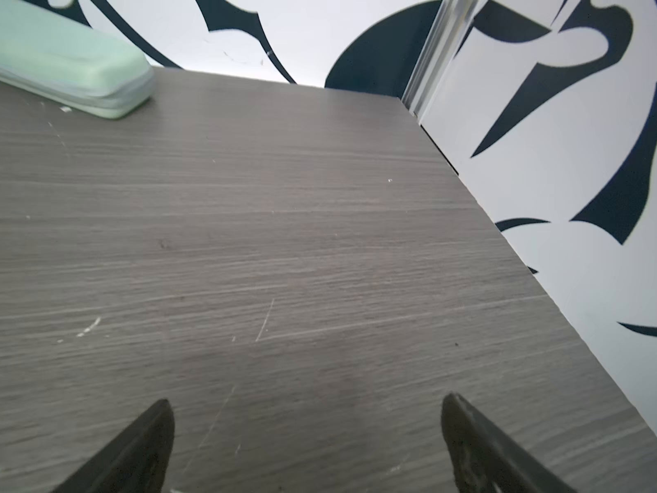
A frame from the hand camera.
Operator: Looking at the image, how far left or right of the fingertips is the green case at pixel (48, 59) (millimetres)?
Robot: 223 mm left
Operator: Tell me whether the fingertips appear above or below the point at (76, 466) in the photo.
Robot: above
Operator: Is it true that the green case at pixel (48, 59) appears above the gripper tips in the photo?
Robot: yes
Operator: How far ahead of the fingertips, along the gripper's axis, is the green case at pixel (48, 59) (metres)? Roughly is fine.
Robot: 0.20 m
